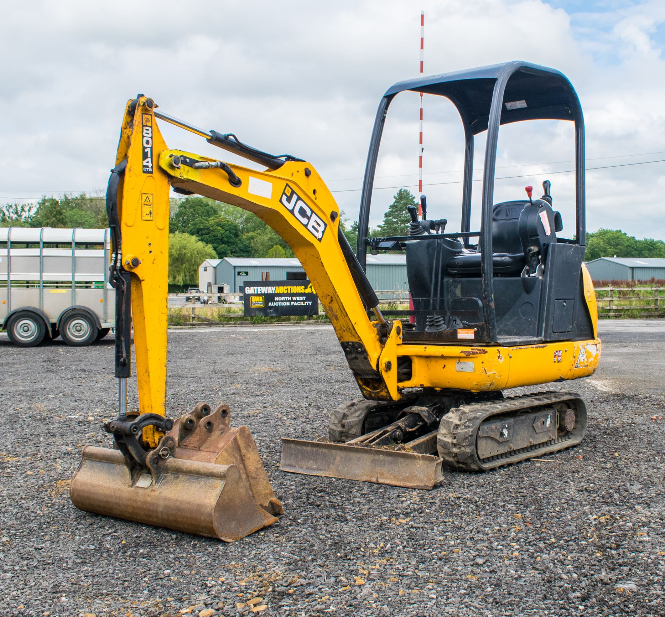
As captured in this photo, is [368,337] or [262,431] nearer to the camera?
[368,337]

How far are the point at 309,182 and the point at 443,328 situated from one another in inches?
72.2

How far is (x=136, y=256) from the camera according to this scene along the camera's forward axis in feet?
12.9

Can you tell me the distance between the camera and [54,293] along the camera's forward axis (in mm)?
15766

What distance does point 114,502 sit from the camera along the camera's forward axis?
166 inches

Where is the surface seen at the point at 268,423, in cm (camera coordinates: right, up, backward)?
(-68, -123, -742)

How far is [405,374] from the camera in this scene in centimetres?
577

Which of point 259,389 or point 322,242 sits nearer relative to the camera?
point 322,242

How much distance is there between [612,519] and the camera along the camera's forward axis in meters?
4.31

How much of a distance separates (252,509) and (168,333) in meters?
16.5

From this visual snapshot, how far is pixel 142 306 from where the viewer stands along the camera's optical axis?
3.99 metres

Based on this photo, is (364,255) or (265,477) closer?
(265,477)

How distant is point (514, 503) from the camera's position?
462cm

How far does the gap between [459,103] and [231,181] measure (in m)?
3.44

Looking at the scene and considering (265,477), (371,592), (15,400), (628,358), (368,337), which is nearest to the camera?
(371,592)

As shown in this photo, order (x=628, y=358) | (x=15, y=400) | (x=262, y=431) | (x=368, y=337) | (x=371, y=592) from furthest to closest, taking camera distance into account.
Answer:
1. (x=628, y=358)
2. (x=15, y=400)
3. (x=262, y=431)
4. (x=368, y=337)
5. (x=371, y=592)

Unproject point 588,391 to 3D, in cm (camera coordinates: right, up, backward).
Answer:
(353, -115, -959)

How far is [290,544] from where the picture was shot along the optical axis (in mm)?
3918

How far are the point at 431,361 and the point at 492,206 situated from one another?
4.33 feet

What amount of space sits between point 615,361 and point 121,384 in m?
11.2

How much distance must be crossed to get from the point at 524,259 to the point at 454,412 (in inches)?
61.3

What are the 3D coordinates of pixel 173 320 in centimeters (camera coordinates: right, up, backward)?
(-523, -40, -2286)

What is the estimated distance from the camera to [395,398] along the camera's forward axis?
5.63 metres
